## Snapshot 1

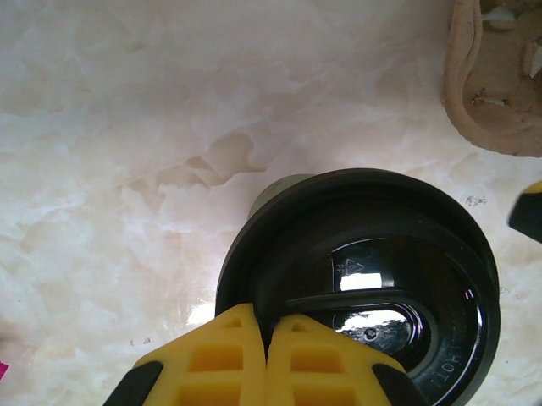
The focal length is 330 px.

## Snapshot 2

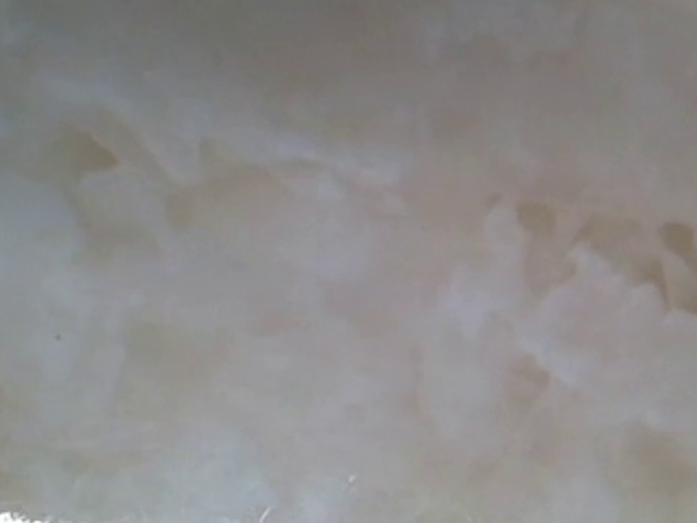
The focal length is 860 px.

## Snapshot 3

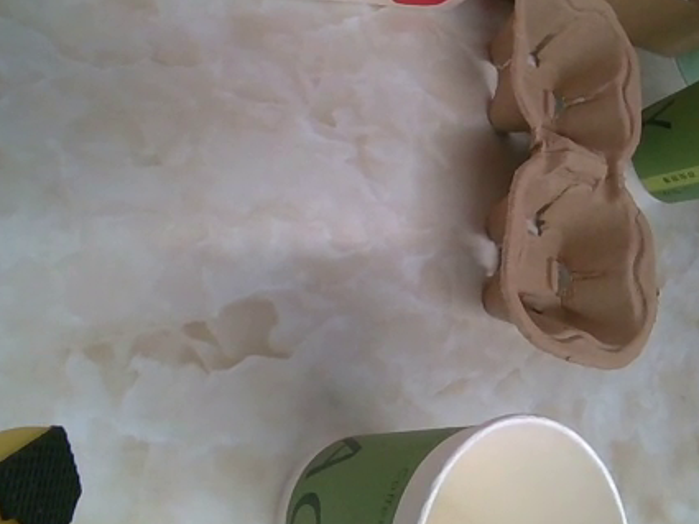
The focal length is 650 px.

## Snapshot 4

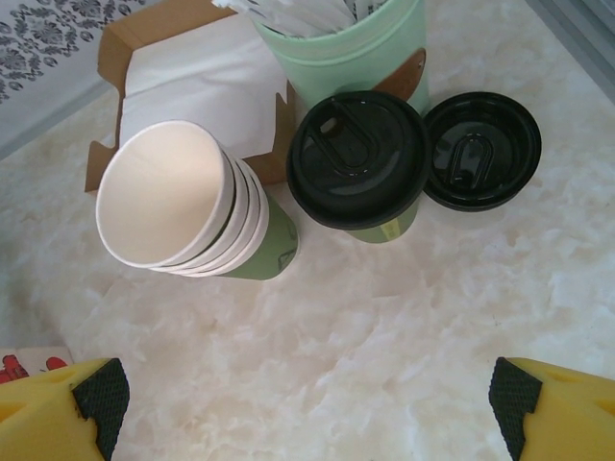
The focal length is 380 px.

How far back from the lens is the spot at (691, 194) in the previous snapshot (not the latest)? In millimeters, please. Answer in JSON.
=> {"result_mm": 399}
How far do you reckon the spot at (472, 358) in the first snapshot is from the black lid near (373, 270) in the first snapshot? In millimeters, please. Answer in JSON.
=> {"result_mm": 44}
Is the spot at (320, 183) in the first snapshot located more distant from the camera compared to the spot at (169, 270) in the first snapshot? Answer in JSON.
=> {"result": false}
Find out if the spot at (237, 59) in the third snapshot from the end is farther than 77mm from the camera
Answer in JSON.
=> {"result": true}
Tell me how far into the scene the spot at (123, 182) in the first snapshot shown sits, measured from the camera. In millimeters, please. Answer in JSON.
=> {"result_mm": 194}
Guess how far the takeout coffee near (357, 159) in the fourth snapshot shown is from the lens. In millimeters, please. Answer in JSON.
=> {"result_mm": 217}
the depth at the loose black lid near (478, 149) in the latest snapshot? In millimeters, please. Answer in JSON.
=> {"result_mm": 295}
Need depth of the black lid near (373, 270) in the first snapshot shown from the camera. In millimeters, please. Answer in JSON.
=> {"result_mm": 94}
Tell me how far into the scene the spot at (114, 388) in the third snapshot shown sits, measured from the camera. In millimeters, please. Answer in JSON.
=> {"result_mm": 240}
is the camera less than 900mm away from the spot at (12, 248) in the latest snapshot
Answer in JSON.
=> {"result": true}
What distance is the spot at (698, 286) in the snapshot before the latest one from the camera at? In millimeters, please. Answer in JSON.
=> {"result_mm": 446}
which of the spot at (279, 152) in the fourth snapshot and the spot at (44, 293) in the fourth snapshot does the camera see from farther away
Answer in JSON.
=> {"result": "spot at (44, 293) in the fourth snapshot"}
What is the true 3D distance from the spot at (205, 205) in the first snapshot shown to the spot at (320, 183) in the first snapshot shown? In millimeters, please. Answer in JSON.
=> {"result_mm": 116}
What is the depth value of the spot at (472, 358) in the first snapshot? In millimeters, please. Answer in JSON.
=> {"result_mm": 100}
